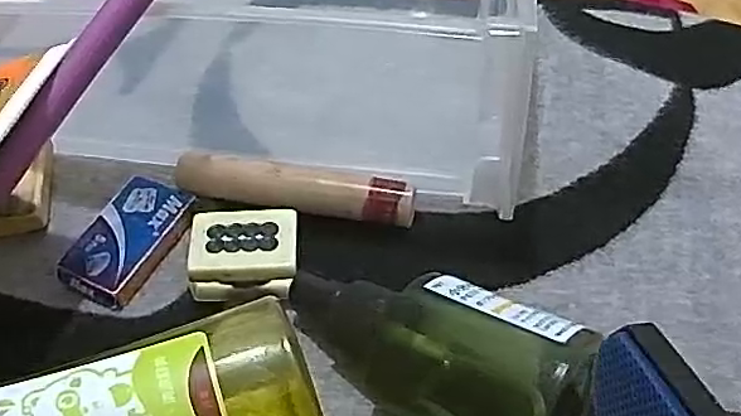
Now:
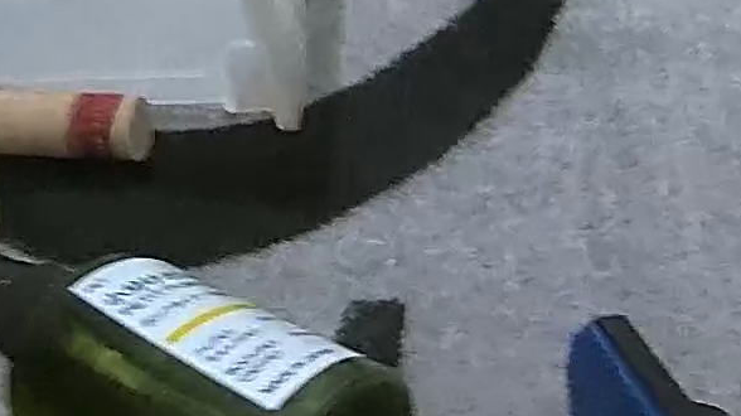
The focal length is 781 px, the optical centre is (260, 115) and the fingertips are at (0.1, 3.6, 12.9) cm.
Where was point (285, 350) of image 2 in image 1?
[557, 321]
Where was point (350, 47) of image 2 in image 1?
[543, 171]
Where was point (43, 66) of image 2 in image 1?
[322, 154]
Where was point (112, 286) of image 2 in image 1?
[447, 286]
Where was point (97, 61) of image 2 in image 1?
[368, 158]
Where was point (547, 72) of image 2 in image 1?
[669, 198]
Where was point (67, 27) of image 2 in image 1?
[338, 130]
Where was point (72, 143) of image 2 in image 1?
[367, 210]
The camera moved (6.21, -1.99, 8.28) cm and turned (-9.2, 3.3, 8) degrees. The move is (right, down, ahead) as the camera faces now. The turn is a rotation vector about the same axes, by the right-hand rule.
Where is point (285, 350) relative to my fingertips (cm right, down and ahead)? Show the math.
Match in image 1: (557, 321)
Lens distortion: too large to triangulate
Estimated depth ~ 10.0 cm
Right of the camera = (x - centre x) * depth / focal length = (285 - 260) * 10.0 / 781 = 0.3 cm
Down from the camera = (y - centre y) * depth / focal length = (350 - 115) * 10.0 / 781 = 3.0 cm
From the fingertips = (right, down, depth) - fingertips = (0.3, 3.0, 10.0) - (0.1, 3.6, 12.9) = (0.2, -0.6, -2.9) cm
Would closing now pinch that exact spot? maybe
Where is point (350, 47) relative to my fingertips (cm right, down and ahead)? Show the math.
Match in image 1: (543, 171)
Lens distortion: too large to triangulate
Estimated depth ~ 18.4 cm
Right of the camera = (x - centre x) * depth / focal length = (350 - 260) * 18.4 / 781 = 2.1 cm
Down from the camera = (y - centre y) * depth / focal length = (47 - 115) * 18.4 / 781 = -1.6 cm
From the fingertips = (right, down, depth) - fingertips = (2.1, -1.6, 18.4) - (0.1, 3.6, 12.9) = (2.0, -5.2, 5.5) cm
Would closing now pinch that exact spot? no
